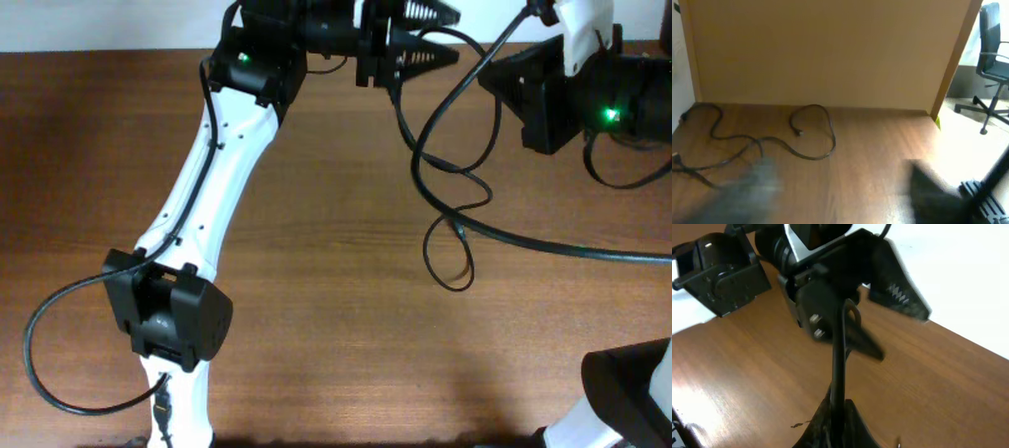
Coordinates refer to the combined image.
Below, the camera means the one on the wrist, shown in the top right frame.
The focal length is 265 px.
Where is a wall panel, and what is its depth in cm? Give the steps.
Pixel: (825, 13)
Edge pixels: (684, 22), (962, 22)
Size in the image = 962 − 684 = 278 px
Real size ≈ 84.1 cm
Depth = focal length × real size / size in the image = 265 × 84.1 / 278 = 80.2 cm
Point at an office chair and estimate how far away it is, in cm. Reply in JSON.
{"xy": [1001, 74], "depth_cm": 237.6}
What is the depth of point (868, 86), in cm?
91.4
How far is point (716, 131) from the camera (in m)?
0.748
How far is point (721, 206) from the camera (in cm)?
7.1
